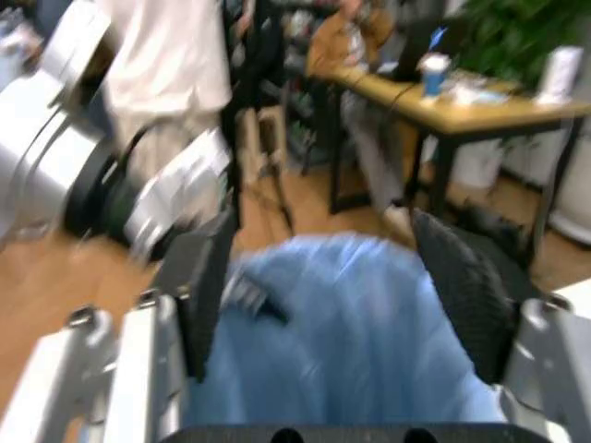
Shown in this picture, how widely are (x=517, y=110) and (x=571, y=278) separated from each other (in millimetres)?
1041

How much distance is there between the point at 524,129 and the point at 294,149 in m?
2.020

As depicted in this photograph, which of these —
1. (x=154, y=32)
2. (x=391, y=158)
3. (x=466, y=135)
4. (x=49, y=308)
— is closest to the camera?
(x=154, y=32)

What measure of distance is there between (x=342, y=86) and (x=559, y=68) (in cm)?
97.7

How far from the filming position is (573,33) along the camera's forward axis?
6.521ft

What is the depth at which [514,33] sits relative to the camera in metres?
1.957

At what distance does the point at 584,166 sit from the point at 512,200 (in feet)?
1.824

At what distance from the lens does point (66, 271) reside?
5.725ft

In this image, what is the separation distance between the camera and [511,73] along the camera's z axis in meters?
2.023

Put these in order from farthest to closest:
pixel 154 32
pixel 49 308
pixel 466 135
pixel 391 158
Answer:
pixel 391 158 → pixel 49 308 → pixel 466 135 → pixel 154 32

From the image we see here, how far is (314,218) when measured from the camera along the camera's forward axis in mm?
2087

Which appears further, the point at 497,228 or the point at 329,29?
the point at 329,29

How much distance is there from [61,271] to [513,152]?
3459 millimetres

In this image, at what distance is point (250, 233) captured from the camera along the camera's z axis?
6.491 feet

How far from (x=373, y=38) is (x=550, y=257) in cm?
158.1

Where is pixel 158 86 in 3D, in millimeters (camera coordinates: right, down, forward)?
(-316, -242, 696)

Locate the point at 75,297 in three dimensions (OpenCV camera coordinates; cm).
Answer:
(-116.6, 29.6, 158.1)

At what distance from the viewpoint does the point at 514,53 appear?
6.439 feet

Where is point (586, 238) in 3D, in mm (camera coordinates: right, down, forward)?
(1821, 68, 1827)

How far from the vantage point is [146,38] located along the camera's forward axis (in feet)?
2.183

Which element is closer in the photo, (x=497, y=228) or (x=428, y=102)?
(x=428, y=102)

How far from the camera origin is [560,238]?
1996 millimetres

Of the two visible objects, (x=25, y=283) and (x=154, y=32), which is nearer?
(x=154, y=32)
